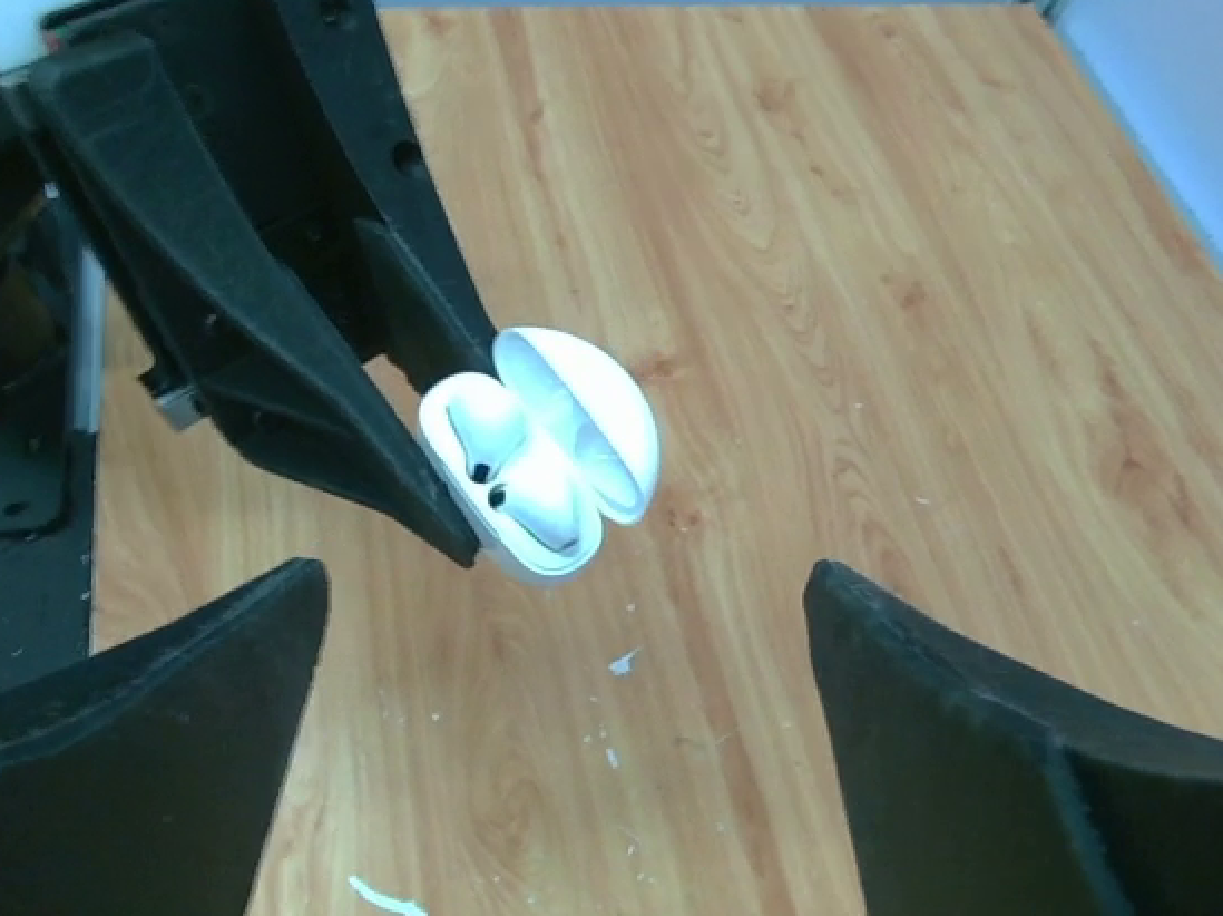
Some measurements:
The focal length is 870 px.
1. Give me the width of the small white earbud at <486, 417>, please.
1.4 cm
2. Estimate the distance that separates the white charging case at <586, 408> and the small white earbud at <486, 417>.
2.2 cm
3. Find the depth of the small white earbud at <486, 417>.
17.7 cm
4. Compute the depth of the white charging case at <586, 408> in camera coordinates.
17.1 cm
